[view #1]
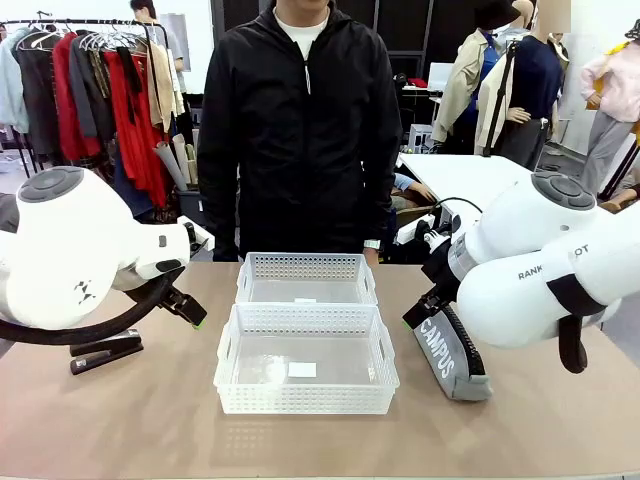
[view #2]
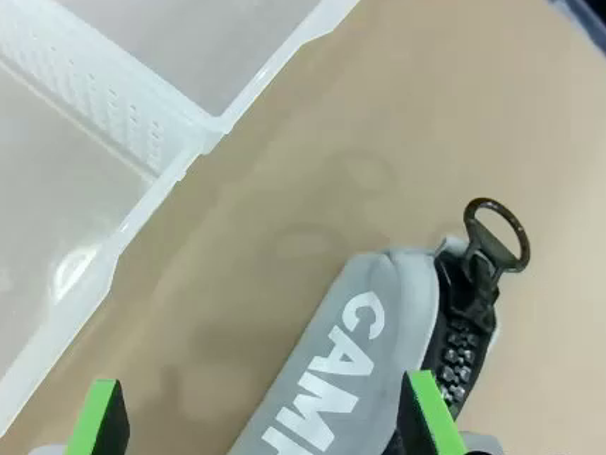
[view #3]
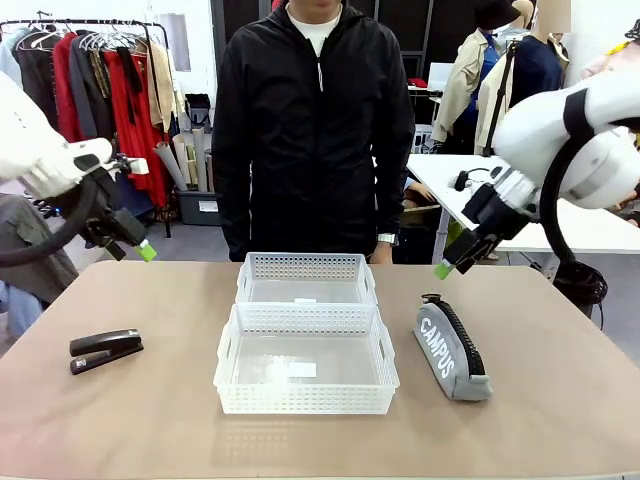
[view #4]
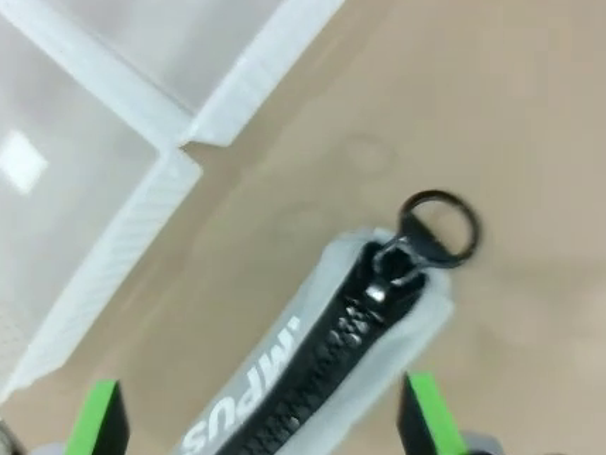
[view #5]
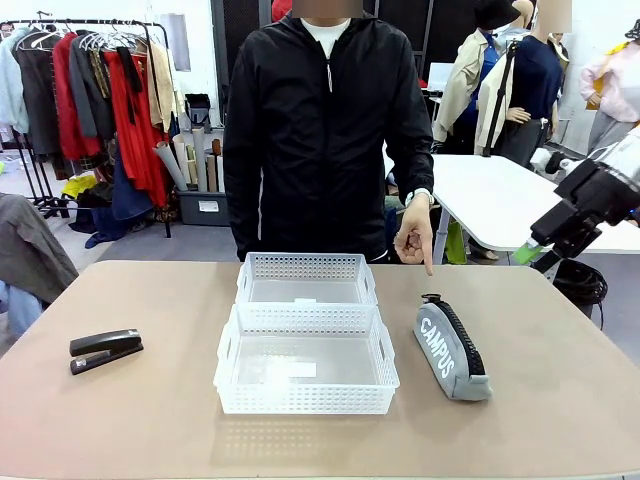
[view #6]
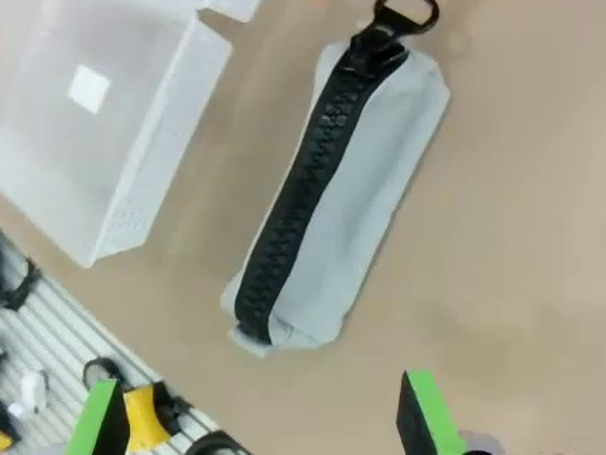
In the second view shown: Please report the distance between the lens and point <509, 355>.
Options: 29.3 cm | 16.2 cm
29.3 cm

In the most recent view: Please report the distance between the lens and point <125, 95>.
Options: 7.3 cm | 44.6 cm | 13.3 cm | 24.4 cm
44.6 cm

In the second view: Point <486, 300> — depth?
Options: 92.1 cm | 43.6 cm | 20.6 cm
20.6 cm

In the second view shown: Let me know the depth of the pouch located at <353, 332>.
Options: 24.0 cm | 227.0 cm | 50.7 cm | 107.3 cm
24.0 cm

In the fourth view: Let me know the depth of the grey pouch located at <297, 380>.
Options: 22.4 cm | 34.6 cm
22.4 cm

